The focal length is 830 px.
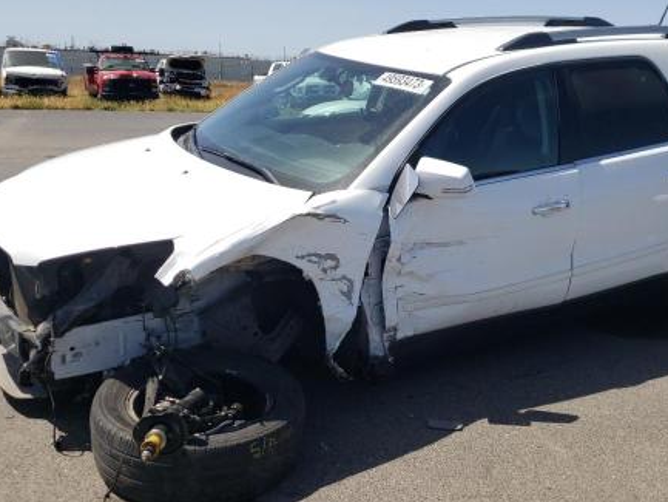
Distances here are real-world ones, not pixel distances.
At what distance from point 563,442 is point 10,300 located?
2.66 meters

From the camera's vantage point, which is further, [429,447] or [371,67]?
[371,67]

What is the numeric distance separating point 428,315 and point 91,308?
154 cm

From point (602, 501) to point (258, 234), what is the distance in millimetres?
1780

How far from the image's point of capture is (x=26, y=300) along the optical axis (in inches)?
146

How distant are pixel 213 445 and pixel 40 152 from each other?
1129 cm

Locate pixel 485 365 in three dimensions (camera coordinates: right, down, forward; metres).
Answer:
(0.86, 0.65, 4.68)

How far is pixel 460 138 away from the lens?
405 centimetres

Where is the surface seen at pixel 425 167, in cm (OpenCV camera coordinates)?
(41, -37, 372)

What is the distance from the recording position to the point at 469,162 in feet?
13.3

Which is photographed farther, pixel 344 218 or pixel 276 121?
pixel 276 121

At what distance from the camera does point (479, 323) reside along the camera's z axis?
4.21 metres

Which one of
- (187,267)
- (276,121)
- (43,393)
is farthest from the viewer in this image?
(276,121)

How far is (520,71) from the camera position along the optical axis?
4.29 metres

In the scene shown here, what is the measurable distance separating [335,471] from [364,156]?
142 centimetres

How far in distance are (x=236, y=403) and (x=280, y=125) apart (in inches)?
63.8

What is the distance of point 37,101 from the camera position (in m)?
24.3

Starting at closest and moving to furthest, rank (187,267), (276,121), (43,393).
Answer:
(187,267)
(43,393)
(276,121)

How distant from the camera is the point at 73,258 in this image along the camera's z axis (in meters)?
3.41

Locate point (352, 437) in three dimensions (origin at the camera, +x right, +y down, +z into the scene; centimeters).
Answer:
(9, 86, 385)

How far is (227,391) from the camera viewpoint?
372cm

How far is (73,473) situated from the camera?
3.52m
